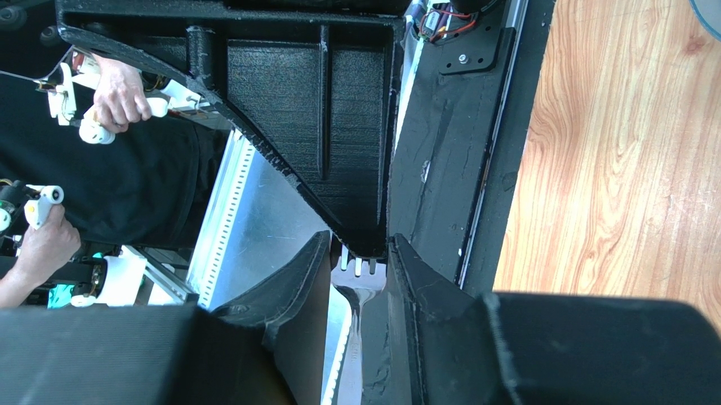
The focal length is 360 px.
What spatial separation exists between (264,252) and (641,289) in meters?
0.489

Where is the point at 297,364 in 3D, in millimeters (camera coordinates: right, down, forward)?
(-12, 34, 76)

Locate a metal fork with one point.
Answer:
[360, 283]

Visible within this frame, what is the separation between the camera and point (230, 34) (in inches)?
4.36

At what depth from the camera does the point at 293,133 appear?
121mm

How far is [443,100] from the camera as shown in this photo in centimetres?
43.5

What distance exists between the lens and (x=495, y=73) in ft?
1.311

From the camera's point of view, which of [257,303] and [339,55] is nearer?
[257,303]

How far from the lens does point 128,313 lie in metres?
0.034

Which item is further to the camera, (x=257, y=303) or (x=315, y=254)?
(x=315, y=254)

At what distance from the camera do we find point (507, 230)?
35.2 centimetres

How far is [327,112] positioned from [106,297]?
931mm

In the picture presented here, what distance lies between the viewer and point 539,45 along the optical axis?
379 mm

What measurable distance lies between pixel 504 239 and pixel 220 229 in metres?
0.538

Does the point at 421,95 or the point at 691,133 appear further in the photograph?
the point at 421,95

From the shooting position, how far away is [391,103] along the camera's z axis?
4.66 inches

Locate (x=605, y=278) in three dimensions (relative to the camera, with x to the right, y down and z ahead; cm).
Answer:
(20.1, 6.2, 29.0)

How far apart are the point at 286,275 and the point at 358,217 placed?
0.126 ft
